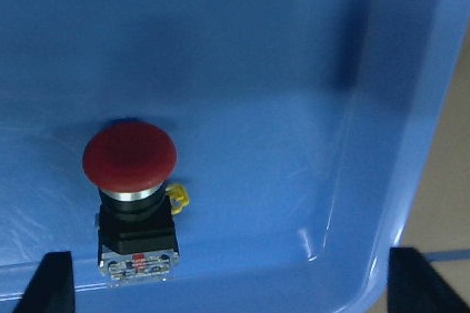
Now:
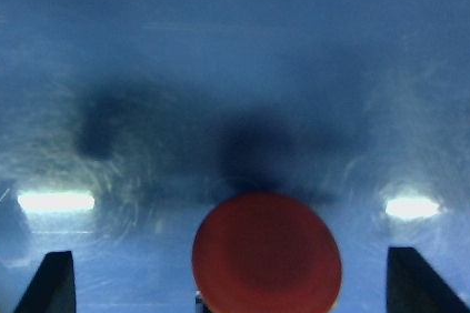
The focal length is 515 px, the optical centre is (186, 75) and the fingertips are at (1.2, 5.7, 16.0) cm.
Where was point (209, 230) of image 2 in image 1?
[93, 143]
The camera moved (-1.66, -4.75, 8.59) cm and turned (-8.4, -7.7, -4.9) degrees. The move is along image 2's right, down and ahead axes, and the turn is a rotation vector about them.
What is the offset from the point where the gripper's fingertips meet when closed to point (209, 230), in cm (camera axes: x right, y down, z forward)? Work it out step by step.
Match in image 1: (93, 143)
Lens distortion: small
Corrected for the turn = (93, 143) rotated by (8.4, 7.7, 4.9) degrees = (162, 62)
Parallax in y = 62 − 230 = -168 px
Pixels from centre = 62 − 75 = -13 px
Depth = (focal length × move down − pixels from centre × move ahead) / parallax = (515 × (-4.75) − (-13) × 8.59) / (-168) = (-2446.25 − (-111.67)) / (-168) = -2334.58 / (-168) = 13.9 cm
Right of the camera = (x − centre x) × depth / focal length = (209 − 186) × 13.9 / 515 = 0.6 cm
Down from the camera = (y − centre y) × depth / focal length = (230 − 75) × 13.9 / 515 = 4.2 cm
Offset = (right, down, depth) − fingertips = (0.6, 4.2, 13.9) − (1.2, 5.7, 16.0) = (-0.6, -1.5, -2.1) cm
Between the fingers? no
